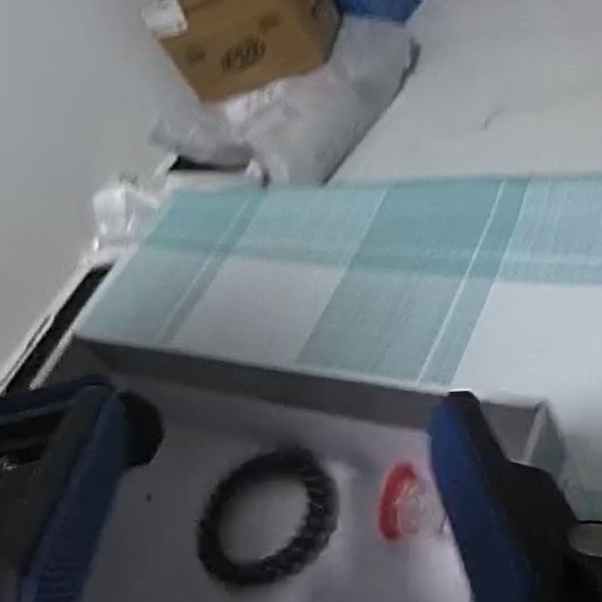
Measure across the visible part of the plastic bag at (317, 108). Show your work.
Actual size ≈ 40.4 cm
Opposite edges: (210, 164), (412, 60)
Size in the image = √((412 - 210)² + (164 - 60)²) = 227 px
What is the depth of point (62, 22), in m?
1.09
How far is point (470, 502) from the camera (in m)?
0.10
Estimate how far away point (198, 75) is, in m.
1.18
